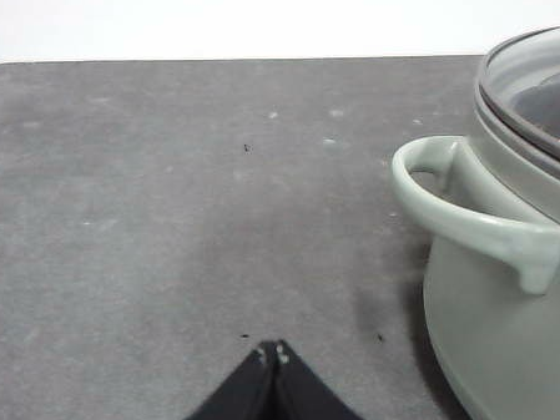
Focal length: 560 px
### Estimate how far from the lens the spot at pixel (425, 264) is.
It's roughly 35.8 cm from the lens.

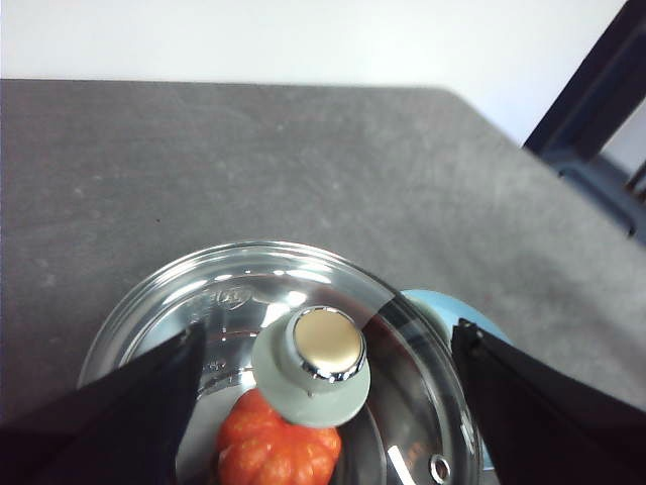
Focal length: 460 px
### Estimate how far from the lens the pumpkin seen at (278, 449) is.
It's roughly 28.1 cm from the lens.

